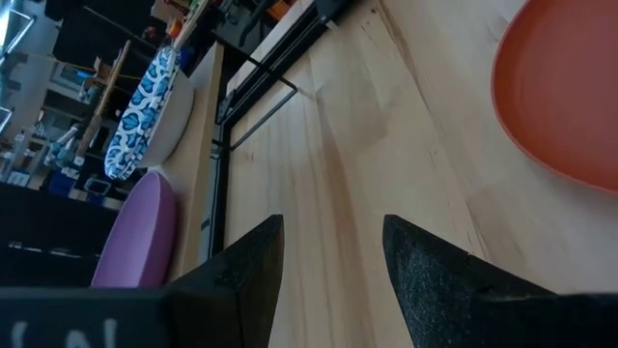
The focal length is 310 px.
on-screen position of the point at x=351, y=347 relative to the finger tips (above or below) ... Below.
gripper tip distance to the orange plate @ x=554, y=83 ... 224 mm.
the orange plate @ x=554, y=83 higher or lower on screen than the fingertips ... Higher.
